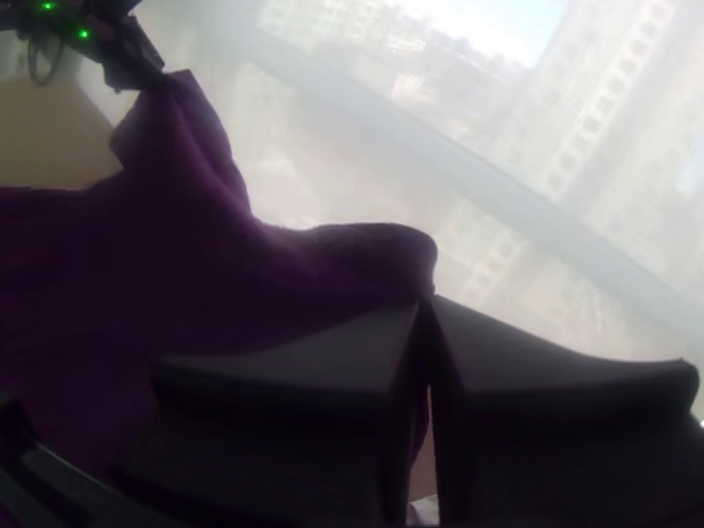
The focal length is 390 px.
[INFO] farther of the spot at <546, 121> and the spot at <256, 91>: the spot at <256, 91>
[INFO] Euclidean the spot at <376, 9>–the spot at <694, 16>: 19 inches
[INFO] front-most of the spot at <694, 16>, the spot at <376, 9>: the spot at <694, 16>
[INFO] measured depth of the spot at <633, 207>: 17 inches
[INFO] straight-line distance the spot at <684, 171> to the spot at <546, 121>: 9 inches
